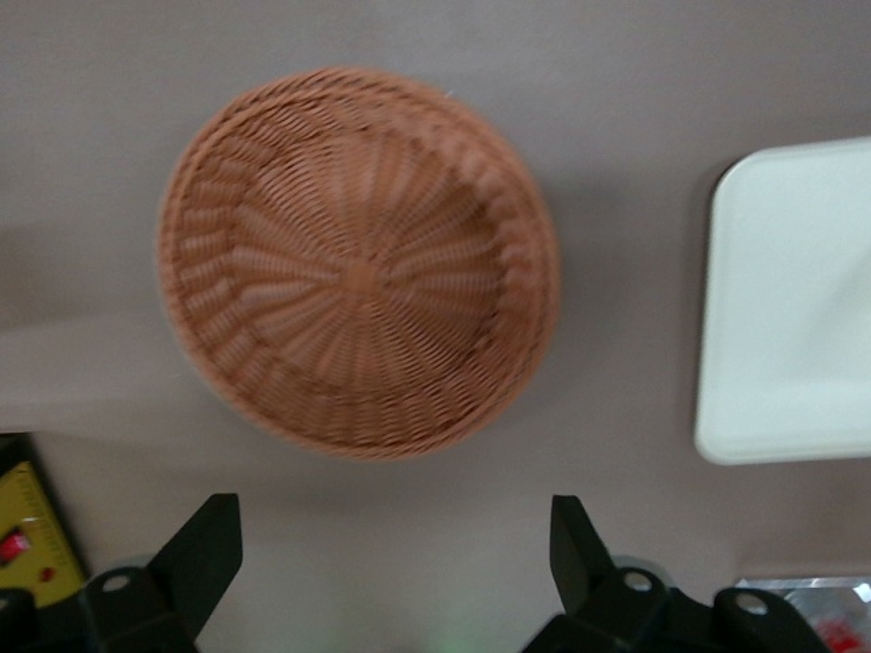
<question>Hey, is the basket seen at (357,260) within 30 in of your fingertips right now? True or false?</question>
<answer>True.</answer>
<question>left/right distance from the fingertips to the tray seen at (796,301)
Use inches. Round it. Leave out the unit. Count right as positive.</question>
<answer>12</answer>
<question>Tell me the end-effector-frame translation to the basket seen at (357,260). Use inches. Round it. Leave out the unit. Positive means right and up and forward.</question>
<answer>-2, 3, 10</answer>
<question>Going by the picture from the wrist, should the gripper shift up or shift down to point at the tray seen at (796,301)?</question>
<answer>up</answer>
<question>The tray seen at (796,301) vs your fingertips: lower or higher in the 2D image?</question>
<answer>Higher.</answer>
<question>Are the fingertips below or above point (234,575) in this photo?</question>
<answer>Above.</answer>
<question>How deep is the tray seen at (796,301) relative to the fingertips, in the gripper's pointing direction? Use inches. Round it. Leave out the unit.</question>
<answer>10</answer>
